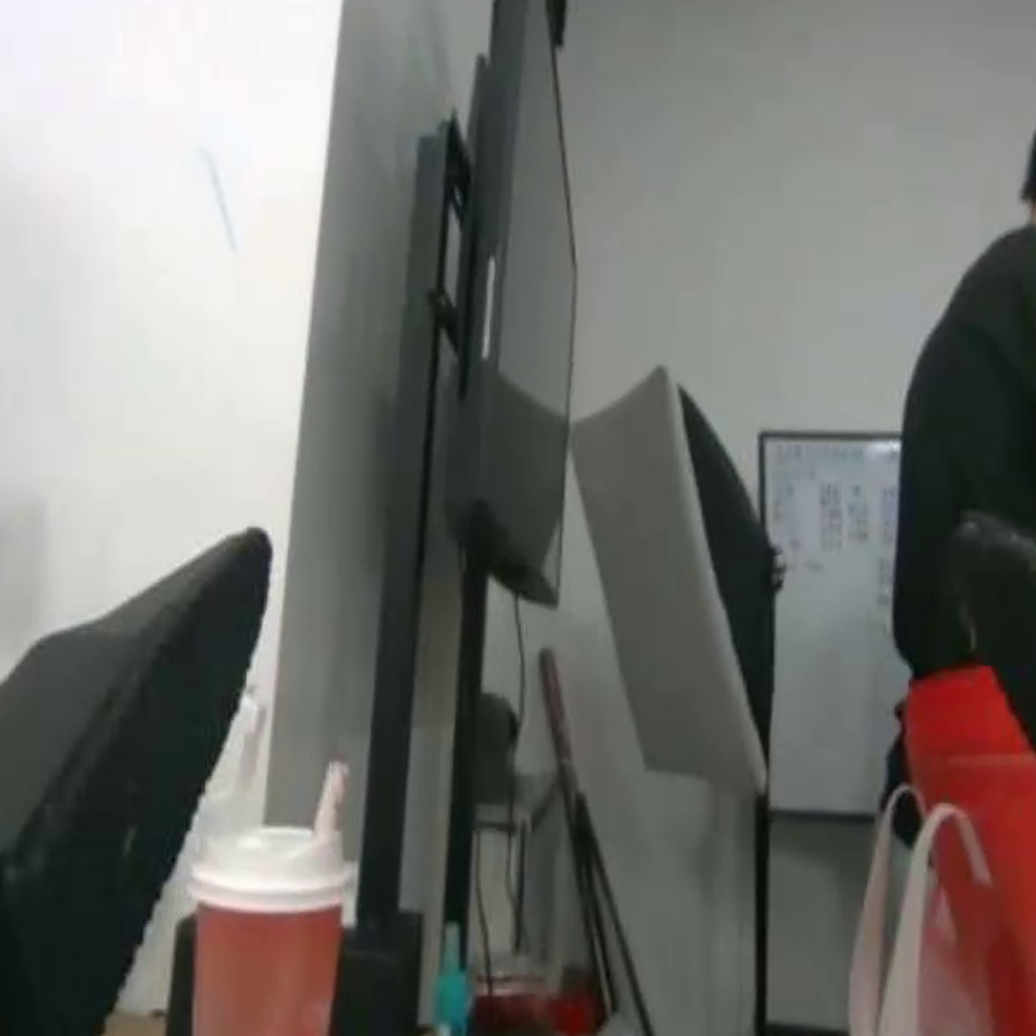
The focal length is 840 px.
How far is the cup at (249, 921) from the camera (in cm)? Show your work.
Actual size ≈ 7.7 cm
Edges: (193, 921), (341, 923)
Size in pixels = √((341 − 193)² + (923 − 921)²) = 148 px
Distance from the camera = focal length × actual size ÷ size in pixels = 840 × 7.7 ÷ 148 = 43.7 cm
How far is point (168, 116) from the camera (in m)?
0.99
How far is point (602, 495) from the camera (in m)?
2.02
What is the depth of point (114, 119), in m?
1.00
